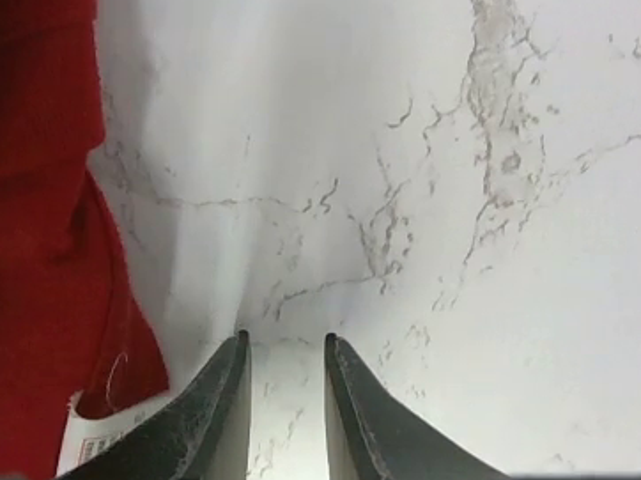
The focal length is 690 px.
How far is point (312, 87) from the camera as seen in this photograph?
13.5 cm

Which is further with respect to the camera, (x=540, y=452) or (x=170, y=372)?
(x=540, y=452)

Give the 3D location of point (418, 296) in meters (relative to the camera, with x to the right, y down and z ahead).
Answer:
(0.022, 0.013, 0.158)

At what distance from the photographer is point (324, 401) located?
16.2 centimetres

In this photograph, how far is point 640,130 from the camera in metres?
0.156

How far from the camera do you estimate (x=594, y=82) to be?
0.149m

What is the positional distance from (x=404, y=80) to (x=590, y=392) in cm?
9.8

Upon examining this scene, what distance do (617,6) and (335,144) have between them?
6.5cm

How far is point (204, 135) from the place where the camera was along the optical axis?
0.437 ft

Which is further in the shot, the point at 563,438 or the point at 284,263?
the point at 563,438

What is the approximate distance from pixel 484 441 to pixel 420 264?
56 millimetres

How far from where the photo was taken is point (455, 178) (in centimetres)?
14.9

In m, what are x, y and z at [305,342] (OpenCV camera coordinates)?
(-0.003, 0.023, 0.155)

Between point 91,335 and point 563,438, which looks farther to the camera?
point 563,438

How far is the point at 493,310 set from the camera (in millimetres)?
164

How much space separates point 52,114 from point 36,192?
0.045ft

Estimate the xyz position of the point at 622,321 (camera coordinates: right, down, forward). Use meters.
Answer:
(0.075, 0.020, 0.175)

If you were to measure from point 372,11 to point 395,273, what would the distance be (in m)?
0.056

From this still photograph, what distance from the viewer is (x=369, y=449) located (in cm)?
8.7

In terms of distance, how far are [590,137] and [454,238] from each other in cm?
3.7

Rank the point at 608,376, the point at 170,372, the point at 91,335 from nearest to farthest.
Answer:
the point at 91,335 < the point at 170,372 < the point at 608,376

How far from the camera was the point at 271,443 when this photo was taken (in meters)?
0.163

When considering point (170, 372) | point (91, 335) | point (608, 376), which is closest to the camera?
point (91, 335)
